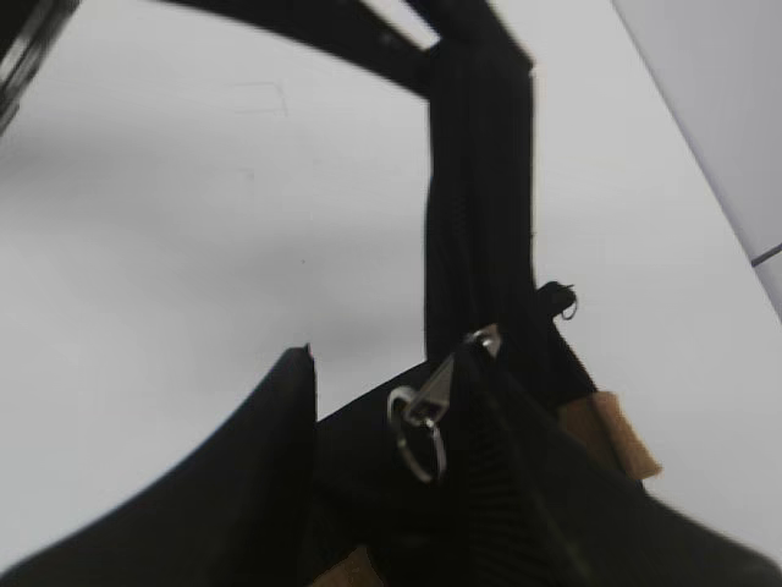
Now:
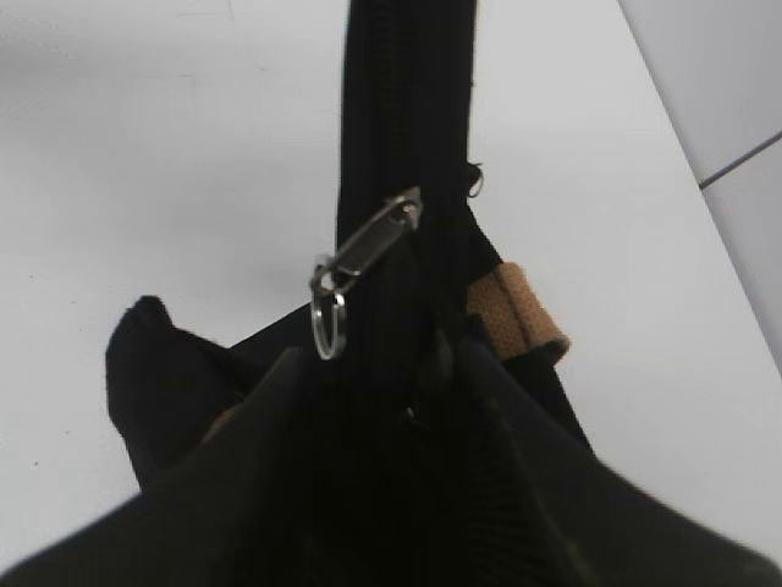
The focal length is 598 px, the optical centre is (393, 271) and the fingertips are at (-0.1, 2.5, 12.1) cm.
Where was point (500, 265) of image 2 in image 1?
[594, 394]
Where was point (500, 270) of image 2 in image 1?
[594, 399]
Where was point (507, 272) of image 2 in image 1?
[602, 401]
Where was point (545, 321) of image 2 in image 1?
[641, 455]
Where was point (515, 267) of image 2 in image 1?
[610, 396]
